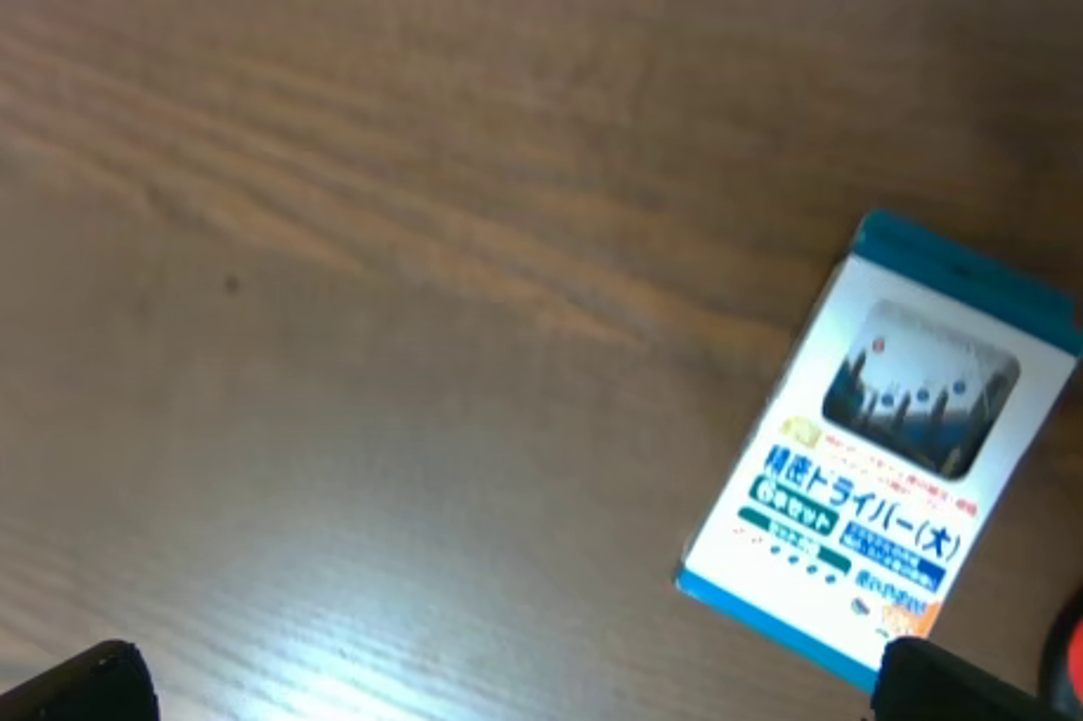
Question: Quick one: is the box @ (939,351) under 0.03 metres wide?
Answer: No

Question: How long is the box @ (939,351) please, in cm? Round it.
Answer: It's about 15 centimetres long.

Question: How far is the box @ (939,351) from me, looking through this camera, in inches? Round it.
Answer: 10 inches or so.

